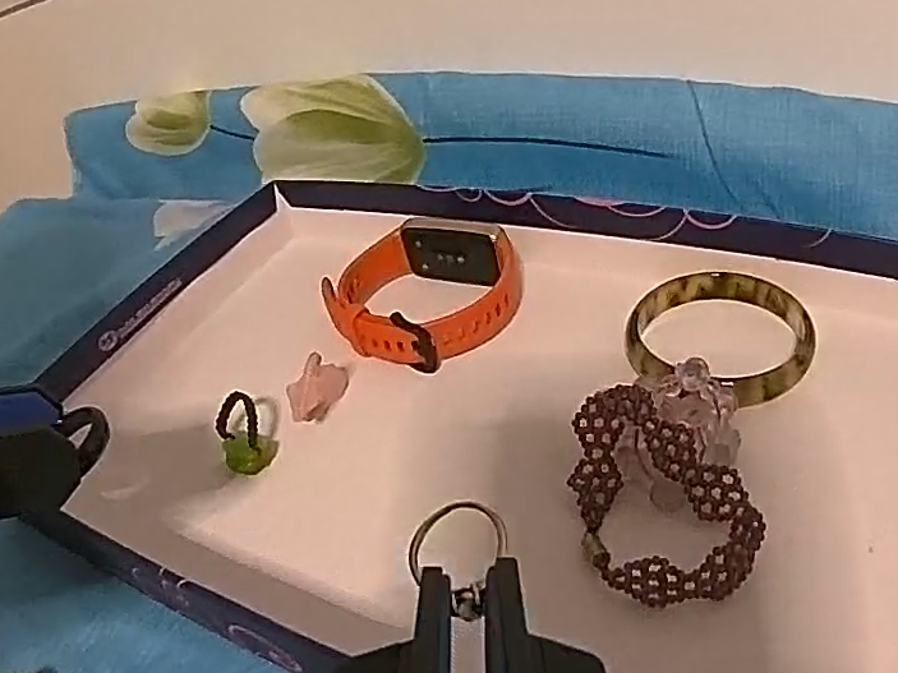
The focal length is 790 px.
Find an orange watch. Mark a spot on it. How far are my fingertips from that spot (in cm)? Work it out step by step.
Where the fingertips would meet: pixel (468, 612), depth ≈ 12.9 cm
Orange watch: pixel (473, 254), depth ≈ 28.7 cm
Ahead = object depth - fingertip depth = 28.7 - 12.9 = 15.8 cm
Right of the fingertips ≈ 0.3 cm
Down from the fingertips ≈ -8.9 cm
Straight-line distance = √(ahead² + right² + down²) = √(15.8² + 0.3² + (-8.9)²) = 18.1 cm
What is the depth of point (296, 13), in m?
0.393
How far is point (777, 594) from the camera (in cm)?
17.5
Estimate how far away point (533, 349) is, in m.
0.262
